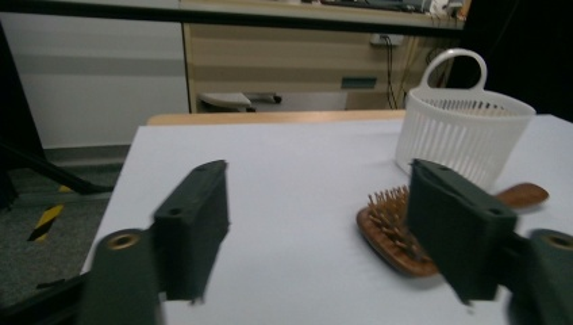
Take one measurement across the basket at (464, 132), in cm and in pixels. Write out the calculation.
Real span ≈ 12.9 cm
Opposite edges: (409, 94), (510, 154)
Span in the image = √((510 − 409)² + (154 − 94)²) = 117 px
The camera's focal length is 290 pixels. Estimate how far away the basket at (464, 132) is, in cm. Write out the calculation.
Depth = focal length × real span / span in the image = 290 × 12.9 / 117 = 32.0 cm
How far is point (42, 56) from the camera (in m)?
1.157
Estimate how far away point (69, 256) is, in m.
0.960
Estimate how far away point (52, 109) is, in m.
1.263
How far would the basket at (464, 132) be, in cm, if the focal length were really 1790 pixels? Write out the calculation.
Depth = focal length × real span / span in the image = 1790 × 12.9 / 117 = 197.4 cm
